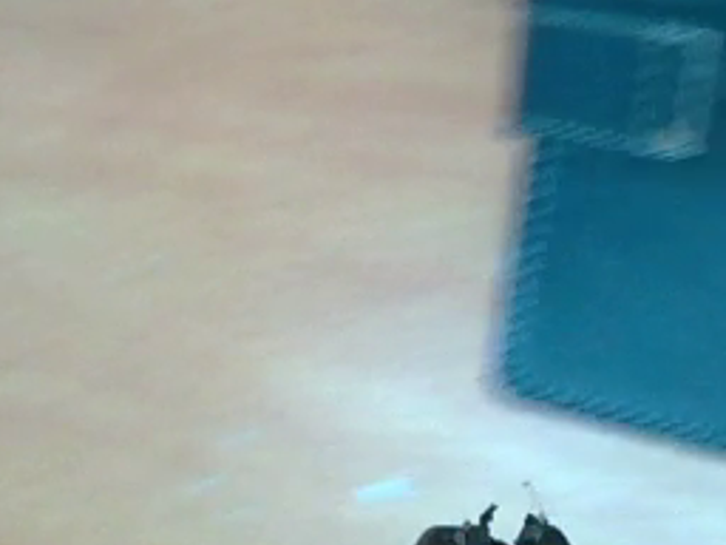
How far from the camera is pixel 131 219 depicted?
23.5 centimetres

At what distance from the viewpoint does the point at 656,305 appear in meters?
0.165

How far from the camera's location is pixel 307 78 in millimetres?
208

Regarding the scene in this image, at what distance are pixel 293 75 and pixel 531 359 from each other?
7.2cm

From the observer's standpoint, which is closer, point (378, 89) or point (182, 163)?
point (378, 89)

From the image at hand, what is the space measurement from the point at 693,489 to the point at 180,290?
108 millimetres

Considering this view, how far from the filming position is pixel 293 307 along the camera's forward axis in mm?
220

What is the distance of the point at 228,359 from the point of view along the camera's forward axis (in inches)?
9.06

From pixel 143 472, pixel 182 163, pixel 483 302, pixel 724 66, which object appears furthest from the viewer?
pixel 143 472

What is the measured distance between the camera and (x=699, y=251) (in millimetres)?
159

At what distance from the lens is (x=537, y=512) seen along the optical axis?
0.673 feet

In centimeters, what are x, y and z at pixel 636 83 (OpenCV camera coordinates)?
(3.9, -2.7, 15.7)

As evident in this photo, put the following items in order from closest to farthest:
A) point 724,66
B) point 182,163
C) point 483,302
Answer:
point 724,66 → point 483,302 → point 182,163

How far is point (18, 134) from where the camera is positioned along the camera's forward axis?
0.244 metres

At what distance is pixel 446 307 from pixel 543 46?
2.35 inches

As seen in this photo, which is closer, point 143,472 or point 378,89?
point 378,89

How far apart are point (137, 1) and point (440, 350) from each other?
9.1cm

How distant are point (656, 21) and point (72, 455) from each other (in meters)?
0.164

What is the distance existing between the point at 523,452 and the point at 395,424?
26mm

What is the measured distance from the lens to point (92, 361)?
9.74 inches

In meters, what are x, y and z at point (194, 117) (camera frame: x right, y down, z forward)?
(-0.033, -0.031, 0.222)

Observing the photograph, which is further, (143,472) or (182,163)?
(143,472)

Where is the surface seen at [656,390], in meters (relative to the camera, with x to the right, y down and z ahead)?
(0.045, 0.018, 0.169)
